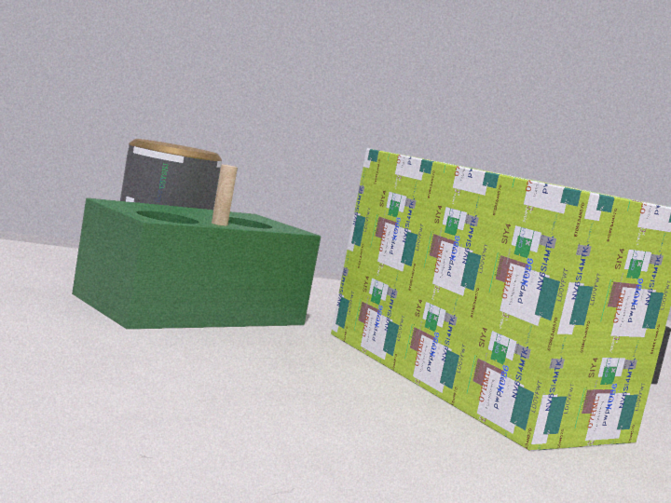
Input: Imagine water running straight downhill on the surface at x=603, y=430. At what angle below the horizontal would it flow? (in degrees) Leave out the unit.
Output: 90
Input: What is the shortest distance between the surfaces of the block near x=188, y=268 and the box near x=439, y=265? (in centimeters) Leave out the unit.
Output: 2.4
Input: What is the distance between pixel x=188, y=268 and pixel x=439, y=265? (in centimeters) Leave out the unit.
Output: 16.1
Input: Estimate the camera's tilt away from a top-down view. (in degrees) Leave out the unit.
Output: 82
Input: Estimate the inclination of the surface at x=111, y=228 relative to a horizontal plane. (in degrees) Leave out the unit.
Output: 90
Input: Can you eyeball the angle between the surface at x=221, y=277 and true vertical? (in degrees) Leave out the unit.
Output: 0
